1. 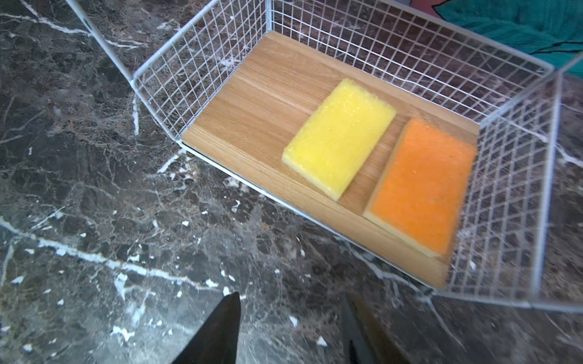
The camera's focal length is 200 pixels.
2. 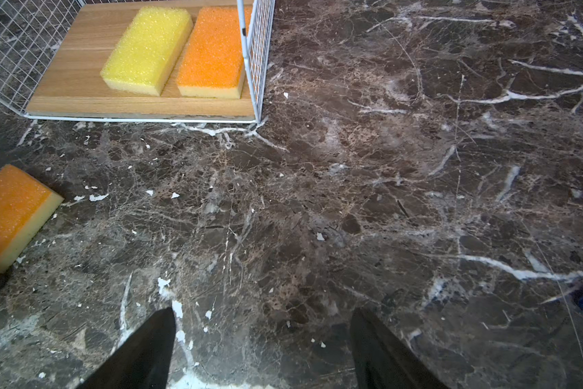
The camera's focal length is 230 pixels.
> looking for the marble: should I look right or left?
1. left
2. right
2. right
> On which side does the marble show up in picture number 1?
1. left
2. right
1. left
